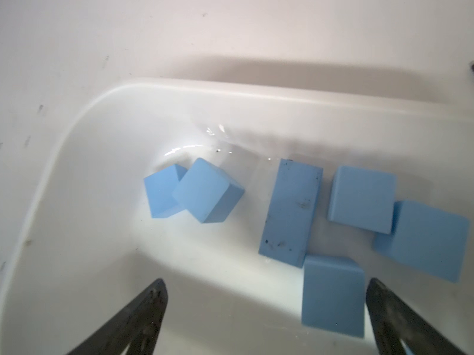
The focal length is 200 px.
Determine how far the end effector tips are from the white tray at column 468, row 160.

It measures 10.5 cm.

